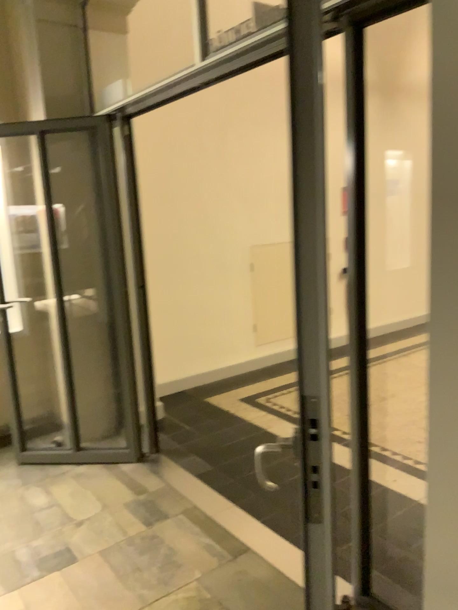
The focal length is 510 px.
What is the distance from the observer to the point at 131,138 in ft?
13.3

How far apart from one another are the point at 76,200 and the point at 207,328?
184 centimetres

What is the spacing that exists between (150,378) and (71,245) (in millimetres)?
1028

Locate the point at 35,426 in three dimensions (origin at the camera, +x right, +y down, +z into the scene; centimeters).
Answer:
(-140, 94, 375)

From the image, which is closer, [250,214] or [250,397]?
[250,397]

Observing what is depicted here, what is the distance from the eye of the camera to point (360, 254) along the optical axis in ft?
3.18

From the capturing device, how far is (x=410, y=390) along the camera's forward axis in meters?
1.65

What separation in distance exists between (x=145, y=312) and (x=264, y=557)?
65.4 inches

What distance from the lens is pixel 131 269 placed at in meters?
3.18

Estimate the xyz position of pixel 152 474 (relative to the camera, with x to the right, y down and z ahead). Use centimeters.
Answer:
(-45, 106, 308)

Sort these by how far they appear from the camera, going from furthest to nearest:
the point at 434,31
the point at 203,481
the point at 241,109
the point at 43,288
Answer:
1. the point at 241,109
2. the point at 43,288
3. the point at 203,481
4. the point at 434,31

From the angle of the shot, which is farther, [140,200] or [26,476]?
[140,200]

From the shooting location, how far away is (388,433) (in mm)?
1784

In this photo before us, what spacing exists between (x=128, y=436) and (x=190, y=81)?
2.22 m

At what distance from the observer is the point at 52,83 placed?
326cm

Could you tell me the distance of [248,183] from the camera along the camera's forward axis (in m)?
4.86

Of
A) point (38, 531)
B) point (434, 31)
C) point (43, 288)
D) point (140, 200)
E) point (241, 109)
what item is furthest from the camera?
point (241, 109)

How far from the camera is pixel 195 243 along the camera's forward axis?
4.57 metres

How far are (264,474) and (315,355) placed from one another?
85.5 inches

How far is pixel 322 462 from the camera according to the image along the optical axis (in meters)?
1.13

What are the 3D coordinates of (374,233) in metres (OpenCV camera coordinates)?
(0.48, -0.21, 1.68)

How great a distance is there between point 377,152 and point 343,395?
1.02m

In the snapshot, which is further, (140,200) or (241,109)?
(241,109)
